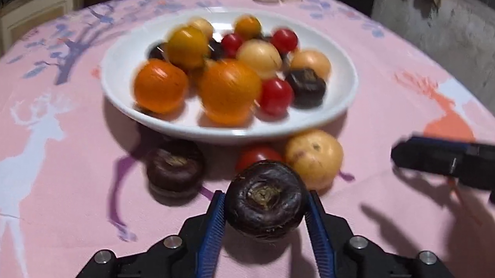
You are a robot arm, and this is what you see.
> The white plate at (126,55) stays put; if you carried the dark purple fruit at (267,197) there, would you move it right or left across the image?
Left
> To reach the white plate at (126,55), does the tomato at (278,93) need to go left or right, judging by the image?
Left
> Is the dark purple fruit at (267,197) less broad than 5 centimetres?
Yes
> quick one: in the image, would the dark purple fruit at (267,197) go down or up to get to the tomato at (278,93)?
Up
> Which vertical direction in the image is the dark purple fruit at (267,197) from the white plate at (126,55)? Answer up or down.
Down
> Quick one: is the tomato at (278,93) closer to the lens than the dark purple fruit at (267,197), or farther?
Farther
